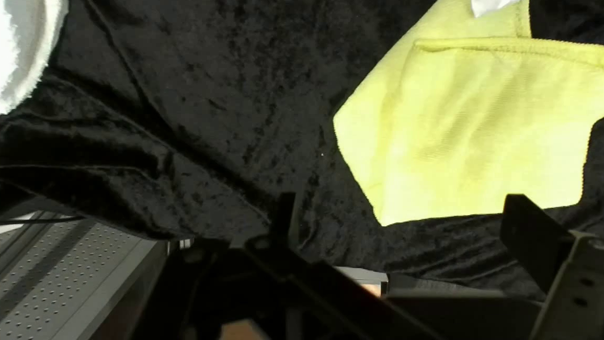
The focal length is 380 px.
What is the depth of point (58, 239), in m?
1.10
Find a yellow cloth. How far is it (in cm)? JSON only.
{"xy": [479, 125], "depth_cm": 29.1}
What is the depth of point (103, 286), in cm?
102.9
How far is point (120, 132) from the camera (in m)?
0.35
